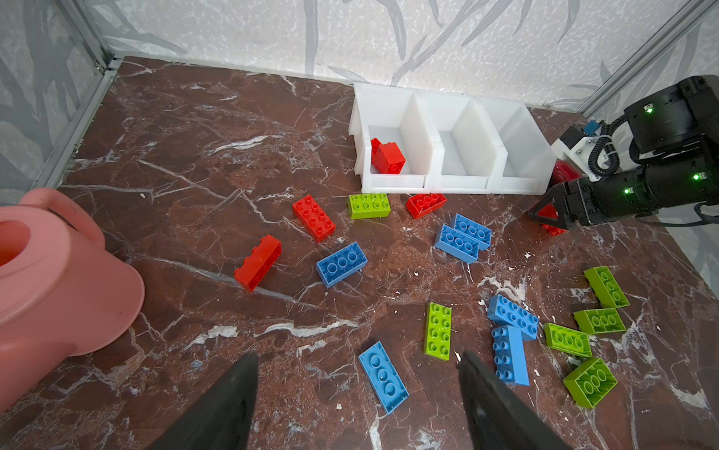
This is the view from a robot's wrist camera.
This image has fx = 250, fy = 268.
Reading the camera's view from left to right, is the gripper reached after the blue lego at 390,389?
Answer:
no
Suppose a gust pushed the green lego at 590,381 leftward in the camera's view. Would that bring it nearer to the blue lego at 390,389 side to side?
Answer:
yes
Which of the blue lego at 390,389 or the red lego at 258,263 leaves more empty space between itself and the top of the image?
Answer:
the blue lego
Which is nearer to bumping into the bottom border of the picture: the red lego at 258,263 or the green lego at 590,381?
Answer:
the green lego
